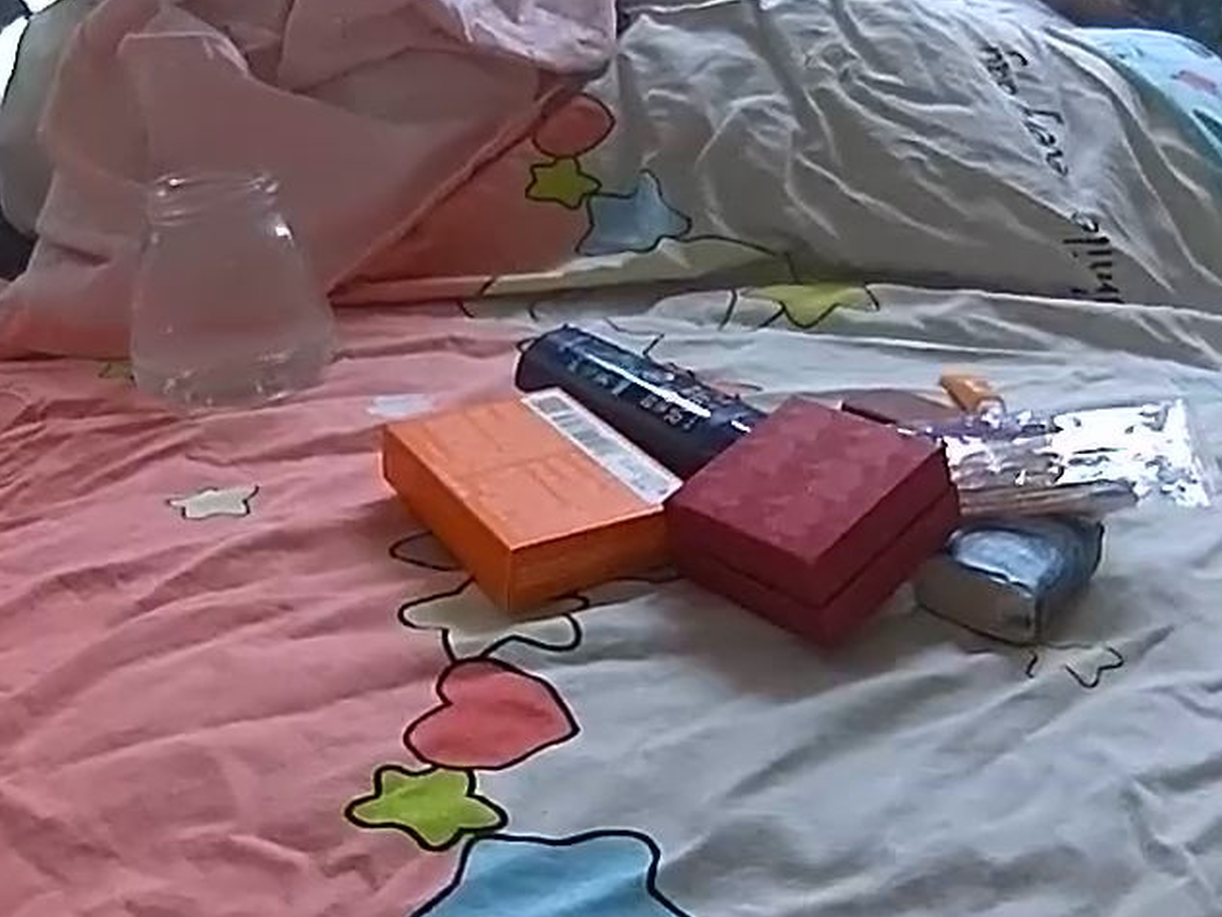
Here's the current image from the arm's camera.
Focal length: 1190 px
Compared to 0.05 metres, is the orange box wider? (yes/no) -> Yes.
